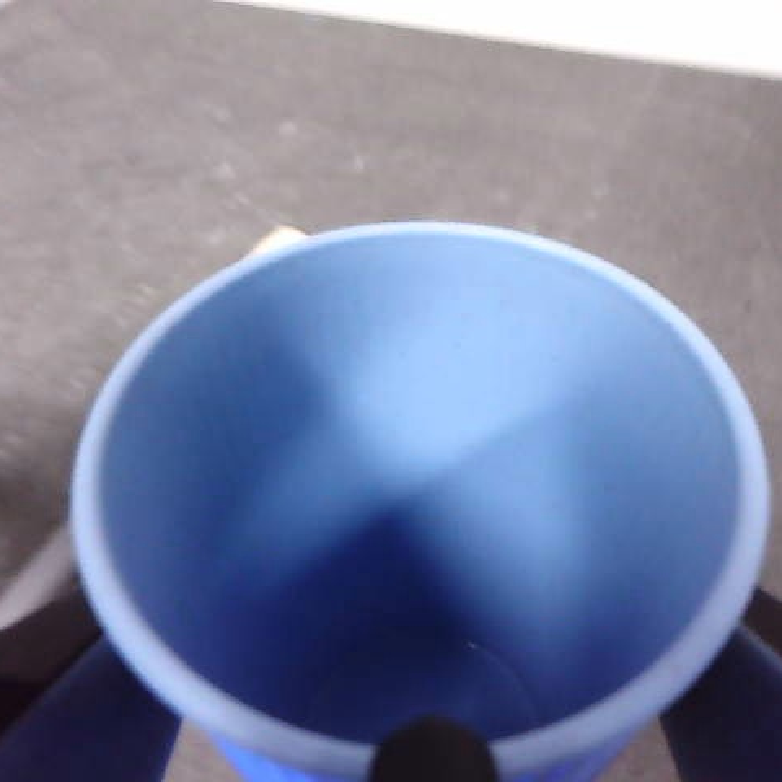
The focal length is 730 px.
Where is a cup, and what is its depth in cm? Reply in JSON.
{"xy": [426, 474], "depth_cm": 13.6}
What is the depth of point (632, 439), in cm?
10.4
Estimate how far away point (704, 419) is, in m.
0.087
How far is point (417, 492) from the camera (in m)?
0.139
